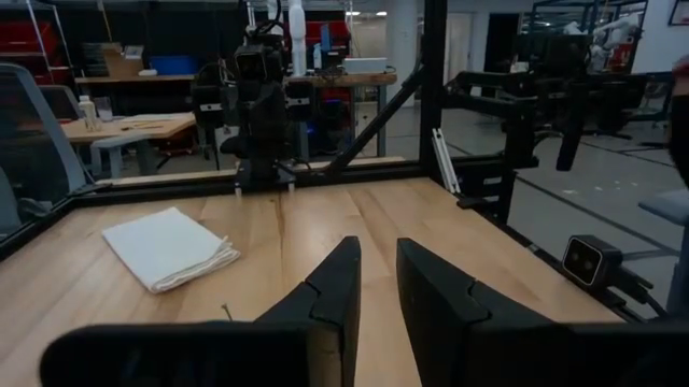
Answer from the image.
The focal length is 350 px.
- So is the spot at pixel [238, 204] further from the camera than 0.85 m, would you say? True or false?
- false
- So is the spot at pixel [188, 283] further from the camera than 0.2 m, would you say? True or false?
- true
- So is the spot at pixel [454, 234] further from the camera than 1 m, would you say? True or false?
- false
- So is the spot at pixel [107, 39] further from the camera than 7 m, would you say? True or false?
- false
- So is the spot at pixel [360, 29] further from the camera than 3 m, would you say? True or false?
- true
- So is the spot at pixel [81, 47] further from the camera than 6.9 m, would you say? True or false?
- false
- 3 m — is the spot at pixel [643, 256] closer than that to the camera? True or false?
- true
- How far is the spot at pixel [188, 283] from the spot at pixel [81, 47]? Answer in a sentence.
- I get 4.6 m.
